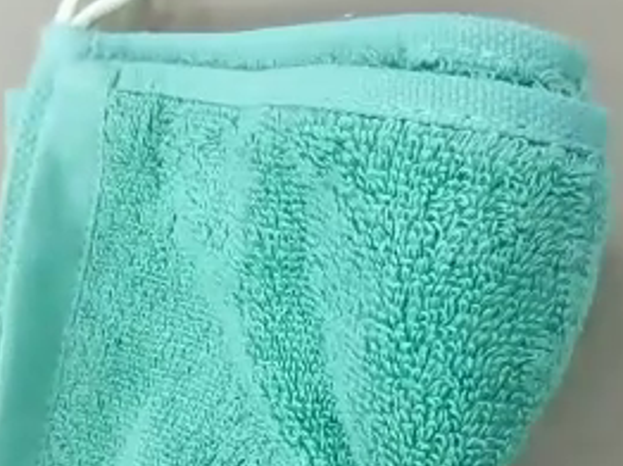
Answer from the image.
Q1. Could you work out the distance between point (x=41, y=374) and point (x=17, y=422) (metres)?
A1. Just about 0.012 metres.

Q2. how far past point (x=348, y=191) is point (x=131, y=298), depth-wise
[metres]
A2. 0.050 metres behind.

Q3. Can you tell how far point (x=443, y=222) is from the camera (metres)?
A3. Its depth is about 0.116 metres.

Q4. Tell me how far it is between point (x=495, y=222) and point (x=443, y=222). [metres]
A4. Just about 0.007 metres.

